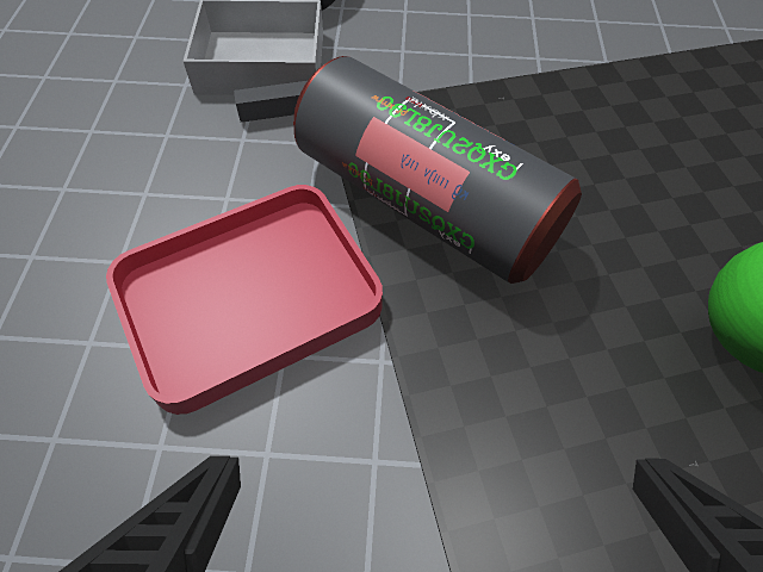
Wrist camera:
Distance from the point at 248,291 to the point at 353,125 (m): 0.089 m
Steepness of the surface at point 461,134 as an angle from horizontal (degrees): 6°
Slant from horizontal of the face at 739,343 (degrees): 84°
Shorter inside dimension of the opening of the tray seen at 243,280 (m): 0.075 m
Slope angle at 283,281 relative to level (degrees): 0°
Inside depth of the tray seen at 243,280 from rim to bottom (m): 0.011 m
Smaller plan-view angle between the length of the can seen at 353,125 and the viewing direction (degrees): 53°
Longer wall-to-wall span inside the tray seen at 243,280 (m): 0.100 m
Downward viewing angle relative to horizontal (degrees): 59°
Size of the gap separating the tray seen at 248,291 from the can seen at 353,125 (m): 0.012 m
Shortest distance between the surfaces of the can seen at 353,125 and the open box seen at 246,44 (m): 0.033 m
